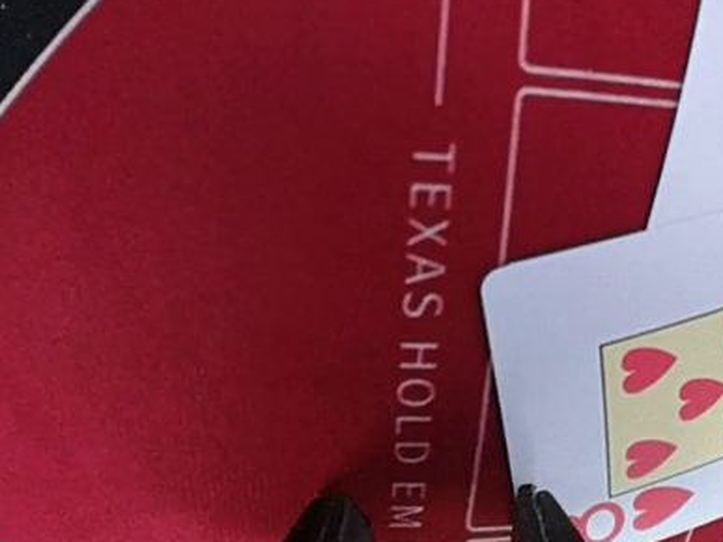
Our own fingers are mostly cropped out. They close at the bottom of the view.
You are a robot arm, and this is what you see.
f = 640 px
gripper advance to level with the card at 690,367 (mm): 10
the card at 690,367 lateral displacement from the gripper axis (mm): right 41
